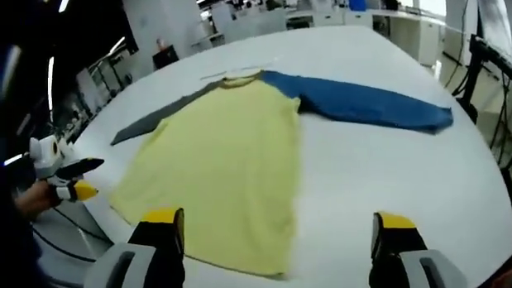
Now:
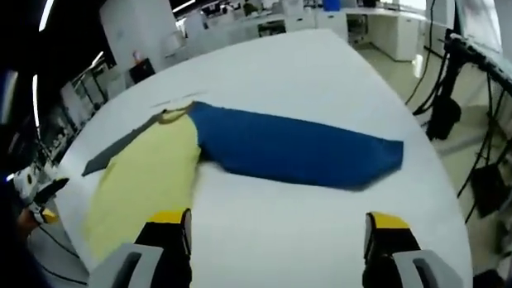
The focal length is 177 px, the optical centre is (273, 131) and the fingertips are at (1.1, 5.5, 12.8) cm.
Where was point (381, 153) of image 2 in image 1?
[438, 112]
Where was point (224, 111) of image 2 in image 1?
[302, 78]
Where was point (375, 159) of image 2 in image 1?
[434, 115]
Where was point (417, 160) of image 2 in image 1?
[463, 124]
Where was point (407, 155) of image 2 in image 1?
[455, 118]
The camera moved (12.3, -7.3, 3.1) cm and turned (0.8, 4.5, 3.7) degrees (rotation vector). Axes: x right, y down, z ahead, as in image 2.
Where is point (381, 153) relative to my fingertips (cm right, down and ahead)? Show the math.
Same point in image 1: (438, 112)
Lens distortion: too large to triangulate
Depth ≈ 18.5 cm
Right of the camera ≈ 13.2 cm
Down from the camera ≈ 2.7 cm
Offset = (right, down, depth) − fingertips = (13.2, 2.7, 18.5) − (1.1, 5.5, 12.8) = (12.1, -2.8, 5.7) cm
If I closed now, would that point be between the fingertips? no
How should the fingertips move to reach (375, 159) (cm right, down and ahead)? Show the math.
Same point in image 1: (434, 115)
Lens distortion: too large to triangulate
Depth ≈ 18.3 cm
Right of the camera ≈ 12.0 cm
Down from the camera ≈ 3.3 cm
Offset = (right, down, depth) − fingertips = (12.0, 3.3, 18.3) − (1.1, 5.5, 12.8) = (10.9, -2.2, 5.5) cm
If I closed now, would that point be between the fingertips? no
